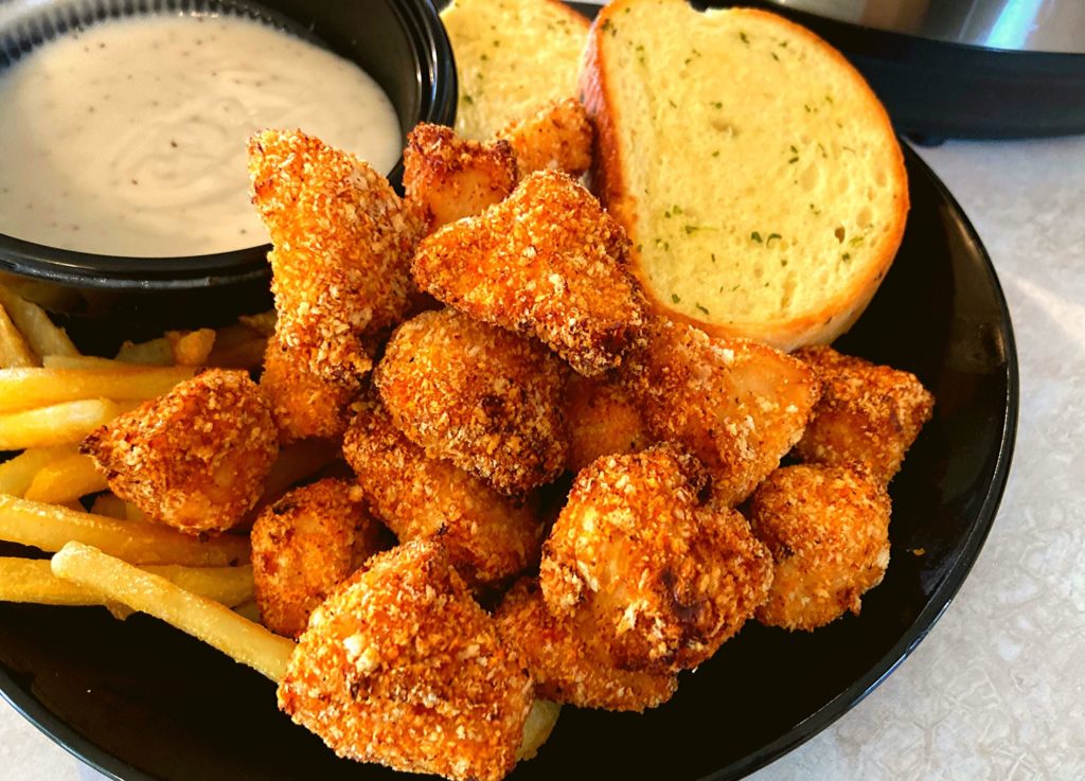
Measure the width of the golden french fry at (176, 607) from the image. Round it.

I'd put it at 1 cm.

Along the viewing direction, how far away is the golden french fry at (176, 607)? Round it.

Its depth is about 37 cm.

